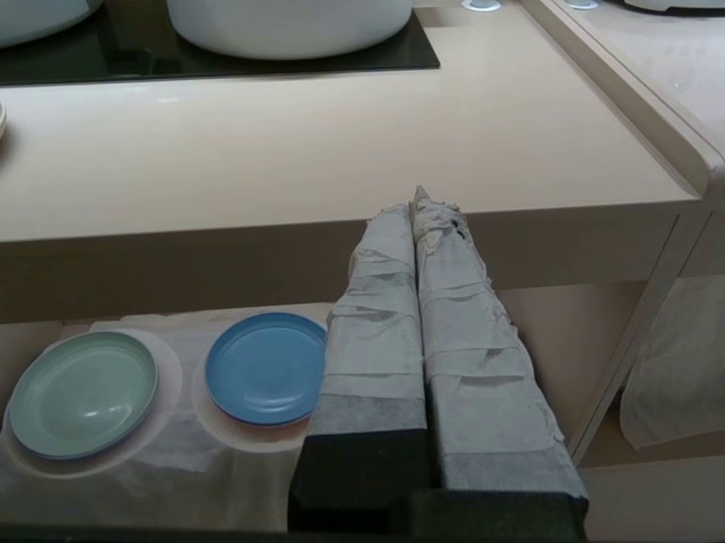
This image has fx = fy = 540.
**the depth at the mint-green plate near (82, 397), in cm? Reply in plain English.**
77.9cm, roughly.

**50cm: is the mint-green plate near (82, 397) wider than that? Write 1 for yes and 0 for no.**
0

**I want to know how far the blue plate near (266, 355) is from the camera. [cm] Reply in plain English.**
It's 83.3cm away.

